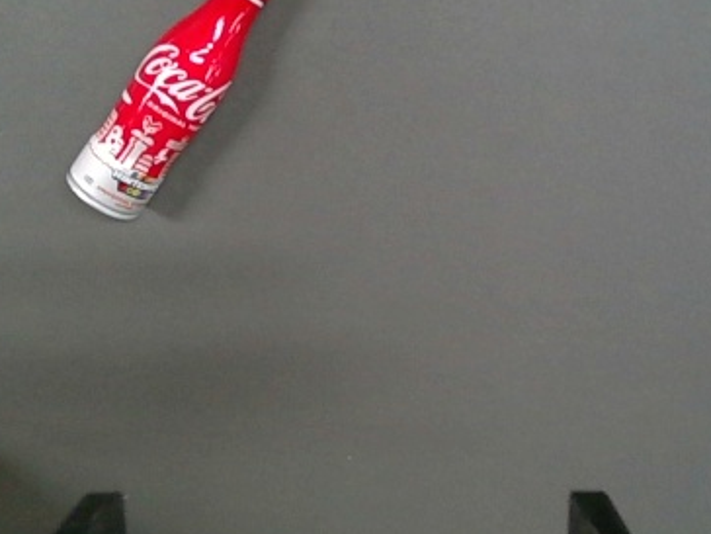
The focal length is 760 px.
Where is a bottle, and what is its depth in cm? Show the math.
Location: (178, 85)
Opposite edges: (142, 60), (213, 109)
Span in the image = sqrt((213 - 142)**2 + (109 - 60)**2) = 86 px
Real span ~ 5.1 cm
Distance from the camera = focal length * real span / span in the image = 760 * 5.1 / 86 = 45.1 cm
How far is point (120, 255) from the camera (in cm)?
53.4
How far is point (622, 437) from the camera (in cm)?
57.0
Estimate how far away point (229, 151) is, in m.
0.515
